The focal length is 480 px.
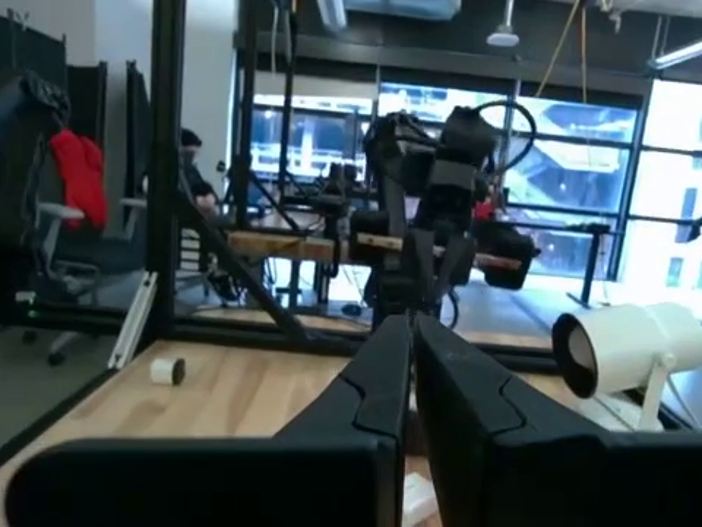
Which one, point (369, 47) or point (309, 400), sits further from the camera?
point (369, 47)

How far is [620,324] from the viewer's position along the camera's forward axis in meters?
0.561

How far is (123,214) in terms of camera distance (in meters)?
3.369

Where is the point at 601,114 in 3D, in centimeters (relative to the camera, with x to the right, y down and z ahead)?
(218.0, -128.9, 400.0)

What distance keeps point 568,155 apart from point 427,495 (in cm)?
426.6

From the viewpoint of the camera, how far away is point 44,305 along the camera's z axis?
2.620 feet

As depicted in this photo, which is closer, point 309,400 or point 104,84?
point 309,400

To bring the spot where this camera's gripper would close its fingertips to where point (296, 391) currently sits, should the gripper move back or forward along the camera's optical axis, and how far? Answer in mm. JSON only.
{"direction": "forward", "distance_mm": 522}

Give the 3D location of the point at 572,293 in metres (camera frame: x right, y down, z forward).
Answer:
(2.007, 0.271, 4.209)

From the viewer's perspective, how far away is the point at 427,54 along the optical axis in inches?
155.02

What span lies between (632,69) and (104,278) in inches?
168.94

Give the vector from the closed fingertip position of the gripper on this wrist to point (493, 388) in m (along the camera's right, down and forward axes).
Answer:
(0.005, 0.001, -0.039)

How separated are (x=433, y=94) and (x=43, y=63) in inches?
109.37

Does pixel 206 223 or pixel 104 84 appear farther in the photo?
pixel 104 84

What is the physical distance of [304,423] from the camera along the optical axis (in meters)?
0.062

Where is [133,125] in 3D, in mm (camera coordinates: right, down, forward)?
(-1641, -1049, 3675)

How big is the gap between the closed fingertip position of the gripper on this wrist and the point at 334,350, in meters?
0.656

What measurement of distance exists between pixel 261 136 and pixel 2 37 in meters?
1.576

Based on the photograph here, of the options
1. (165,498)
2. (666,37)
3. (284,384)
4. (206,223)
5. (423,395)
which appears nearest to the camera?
(165,498)

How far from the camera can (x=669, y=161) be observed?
4019 millimetres

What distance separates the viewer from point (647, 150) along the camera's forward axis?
4.015 metres

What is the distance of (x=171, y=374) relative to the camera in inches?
24.10

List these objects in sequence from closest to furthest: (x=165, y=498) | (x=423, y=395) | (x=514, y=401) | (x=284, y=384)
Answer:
(x=165, y=498) → (x=514, y=401) → (x=423, y=395) → (x=284, y=384)

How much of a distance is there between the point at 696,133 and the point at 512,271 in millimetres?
4628

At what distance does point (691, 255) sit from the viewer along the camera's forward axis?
384.2cm

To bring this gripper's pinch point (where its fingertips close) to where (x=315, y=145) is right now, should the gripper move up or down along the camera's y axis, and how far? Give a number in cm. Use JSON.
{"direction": "up", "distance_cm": 97.5}

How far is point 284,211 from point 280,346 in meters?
1.382
